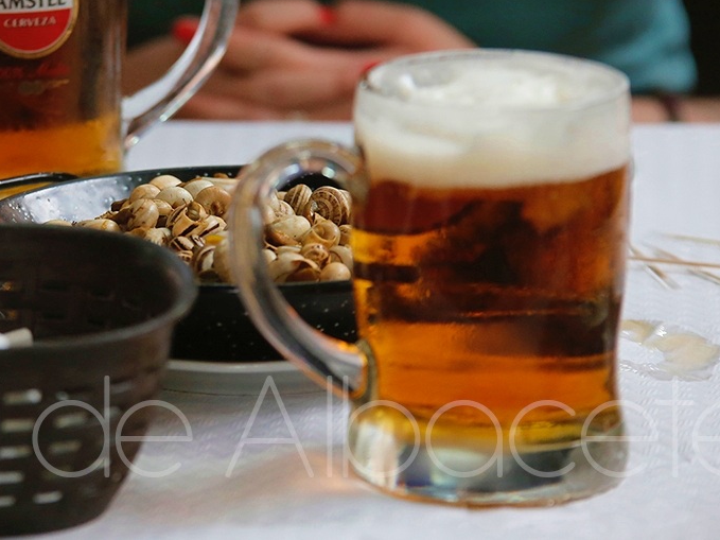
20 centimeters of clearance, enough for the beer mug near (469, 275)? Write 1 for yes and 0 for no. 1
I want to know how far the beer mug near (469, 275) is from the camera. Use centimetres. 71.0
